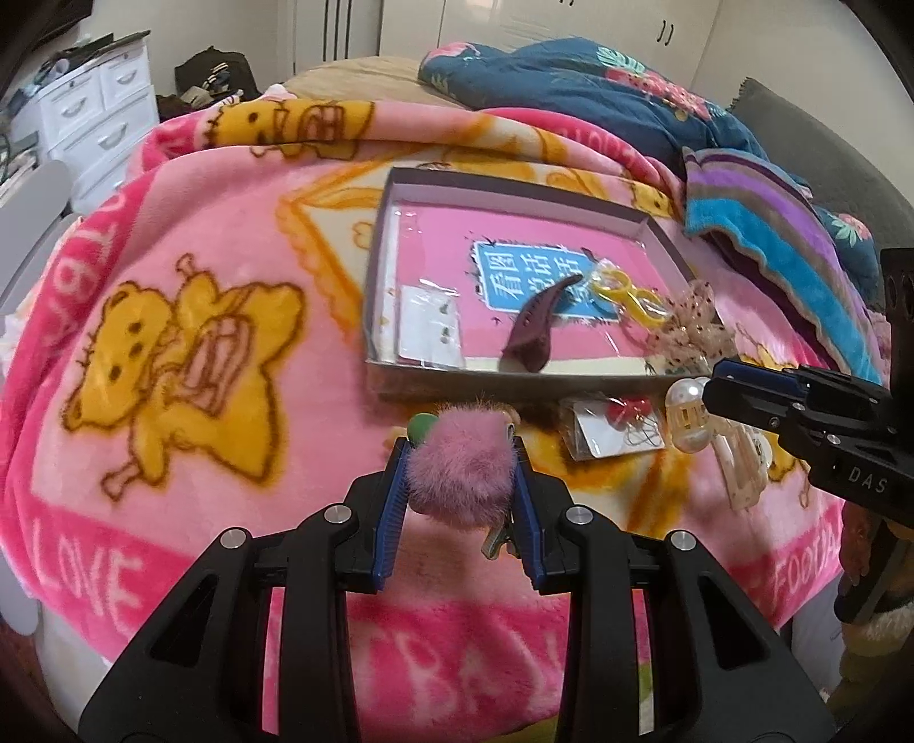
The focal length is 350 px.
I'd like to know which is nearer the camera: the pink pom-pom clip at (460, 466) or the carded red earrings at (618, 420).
pink pom-pom clip

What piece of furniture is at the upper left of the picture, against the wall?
It is a white chest of drawers.

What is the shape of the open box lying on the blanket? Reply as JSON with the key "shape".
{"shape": "rectangular"}

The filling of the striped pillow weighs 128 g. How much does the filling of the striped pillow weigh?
The filling of the striped pillow weighs 128 g.

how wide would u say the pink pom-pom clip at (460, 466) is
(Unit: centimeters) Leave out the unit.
3.1

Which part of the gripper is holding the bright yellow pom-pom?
The pom-pom is pink, not yellow, and it is between the gripper's two jaw tips.

